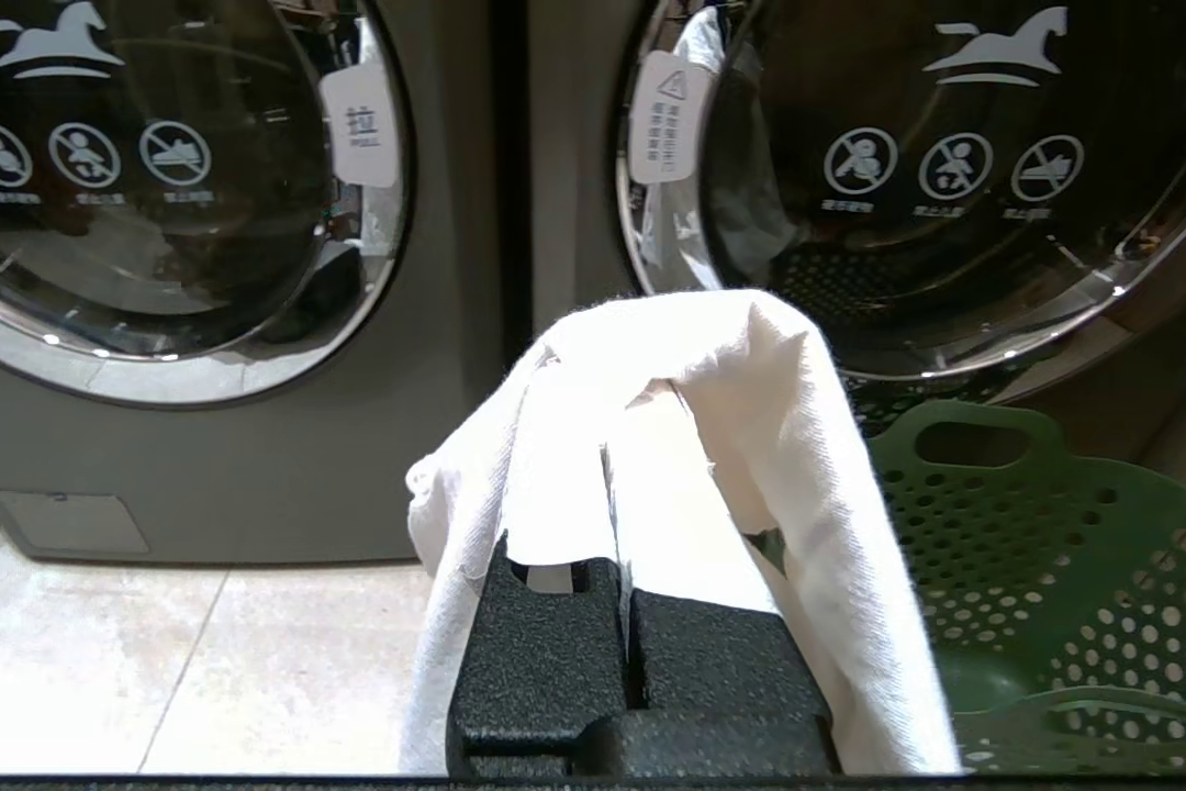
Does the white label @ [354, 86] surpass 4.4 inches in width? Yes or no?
No.
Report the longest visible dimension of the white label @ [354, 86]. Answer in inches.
3.6
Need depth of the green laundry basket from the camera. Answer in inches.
28.4
